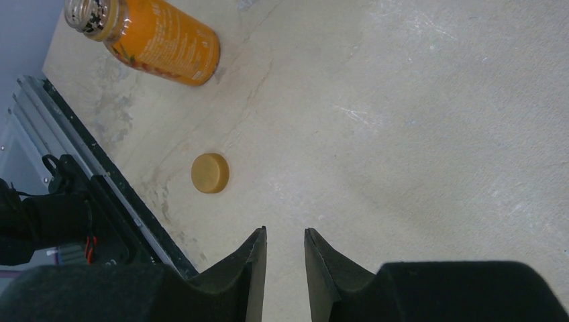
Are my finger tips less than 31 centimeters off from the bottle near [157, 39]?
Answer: yep
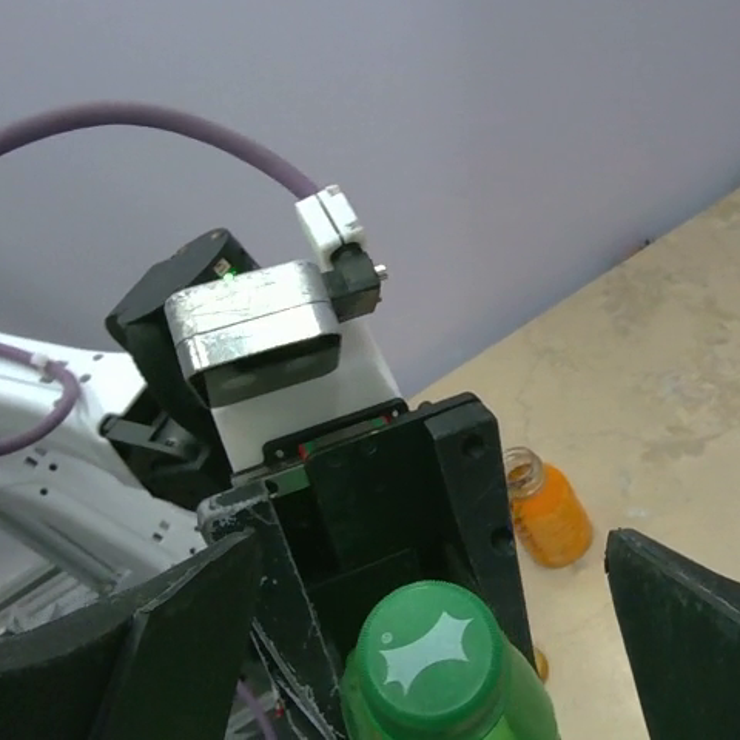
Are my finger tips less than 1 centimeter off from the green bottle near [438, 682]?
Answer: nope
